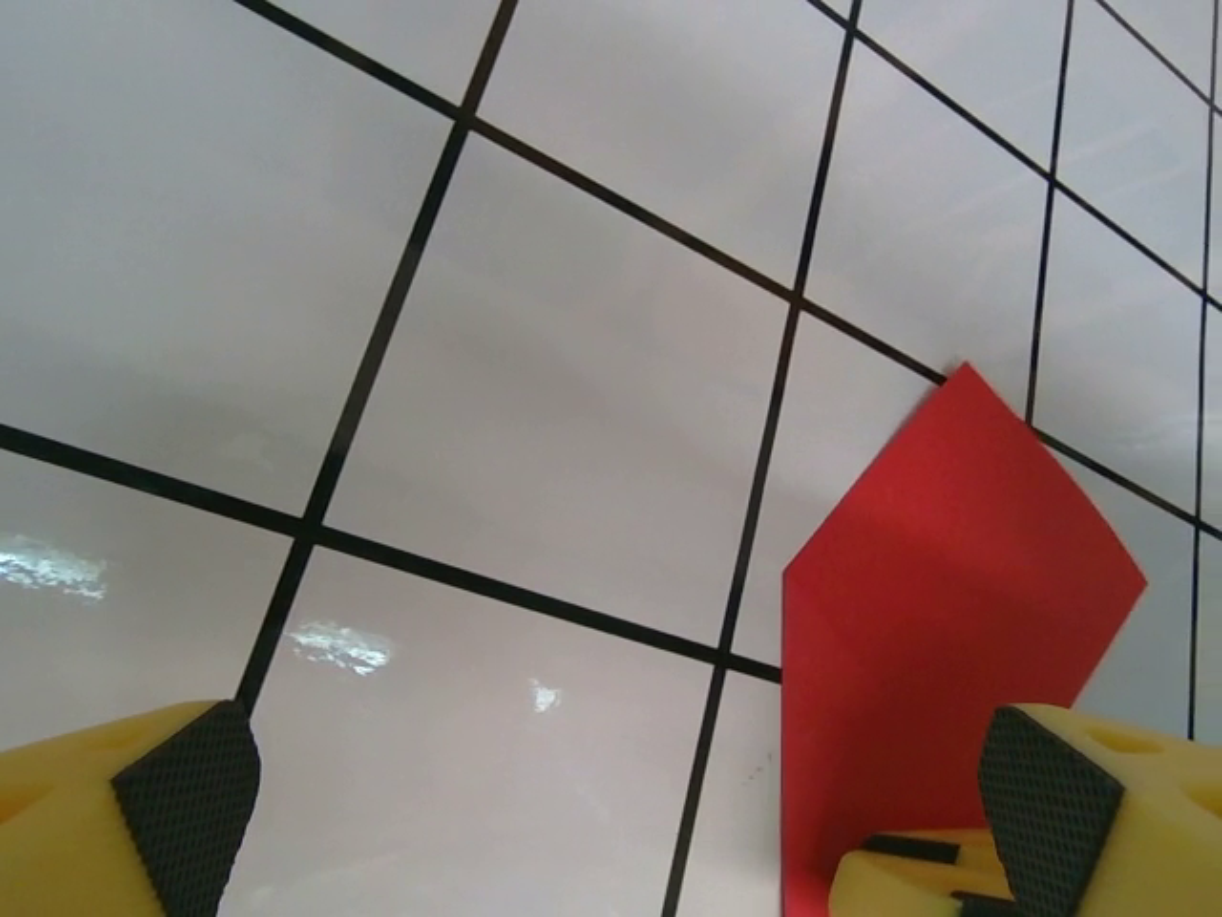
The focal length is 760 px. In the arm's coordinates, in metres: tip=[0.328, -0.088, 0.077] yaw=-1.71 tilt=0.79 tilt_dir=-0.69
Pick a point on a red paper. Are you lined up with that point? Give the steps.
Red paper: at (965, 587)
Where the gripper would land if lowered vertically: (457, 687)
Error right in the image ≈ 0.153 m
Error up in the image ≈ 0.022 m
Image right, in the arm's axes = (cos(yaw), sin(yaw)) = (cos(-1.71), sin(-1.71)) = (-0.139, -0.990)
Image up, in the arm's axes = (-sin(yaw), cos(yaw)) = (0.990, -0.139)
Move = error right × image right + error up × image up = 0.153 × (-0.139, -0.990) + 0.022 × (0.990, -0.139) = (0.001, -0.155) m
New position = tip + move = (0.328, -0.088) + (0.001, -0.155) = (0.329, -0.243) m
Length of the move = √(0.001² + (-0.155)²) = 0.155 m
Lined up (within 0.02 m)? 0.155 ≥ 0.02, so no
